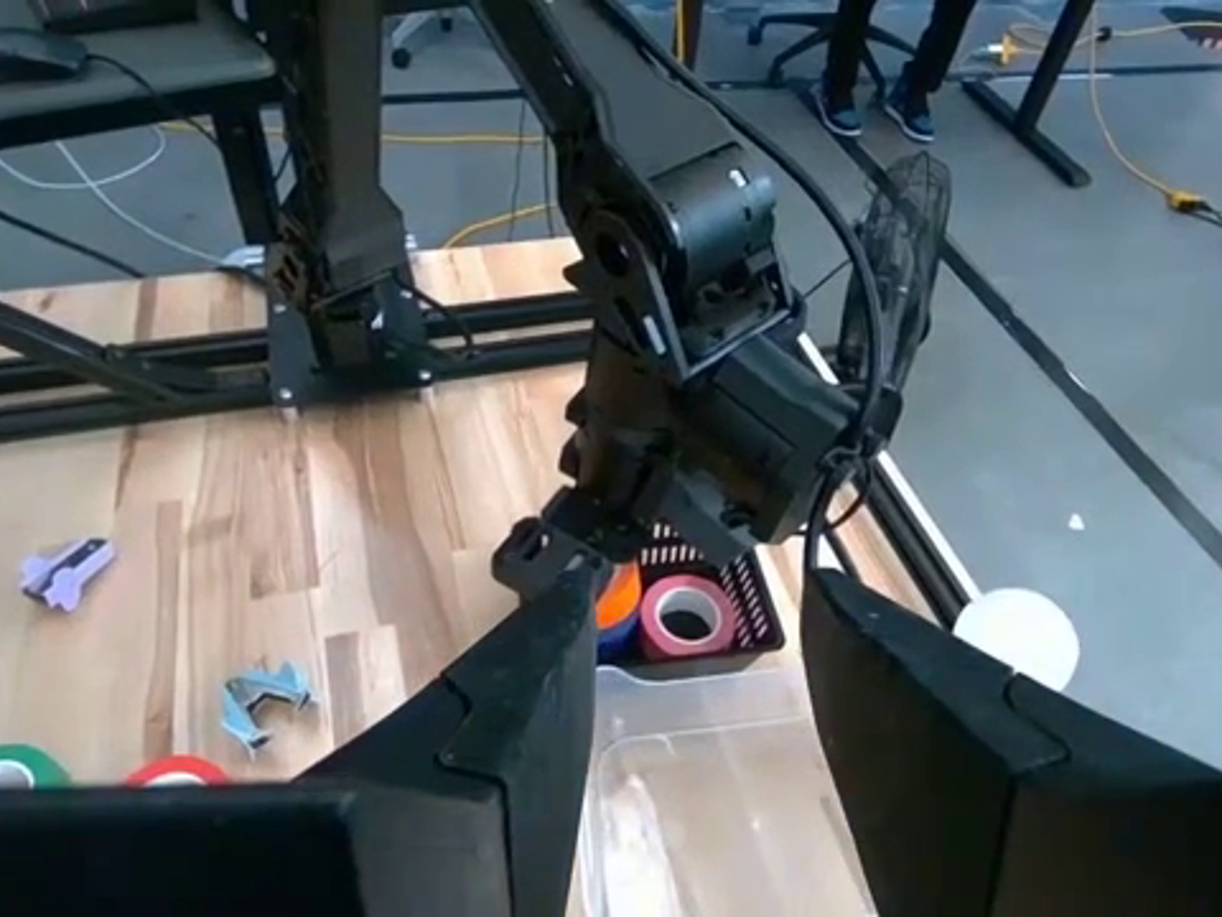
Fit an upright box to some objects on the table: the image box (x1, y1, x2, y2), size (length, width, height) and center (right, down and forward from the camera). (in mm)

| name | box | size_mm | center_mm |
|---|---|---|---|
| purple plastic clamp | [20, 537, 115, 611] | [49, 33, 24] | [-348, 73, 538] |

